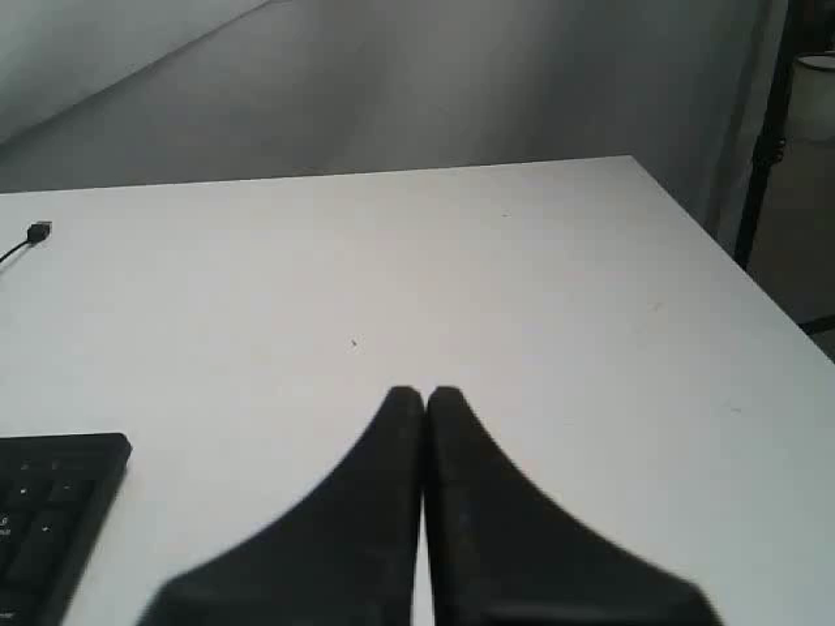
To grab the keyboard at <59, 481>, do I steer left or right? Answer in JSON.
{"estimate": "left"}
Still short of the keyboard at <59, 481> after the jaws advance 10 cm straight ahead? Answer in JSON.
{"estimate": true}
